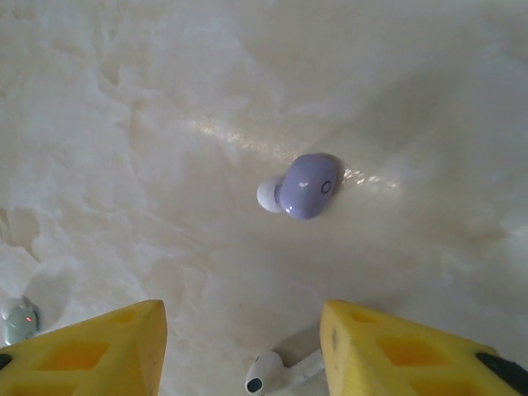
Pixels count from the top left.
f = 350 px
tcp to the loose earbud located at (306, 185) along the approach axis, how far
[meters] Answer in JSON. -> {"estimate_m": 0.029}
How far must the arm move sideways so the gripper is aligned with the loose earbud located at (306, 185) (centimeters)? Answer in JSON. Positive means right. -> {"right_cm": 1.9}
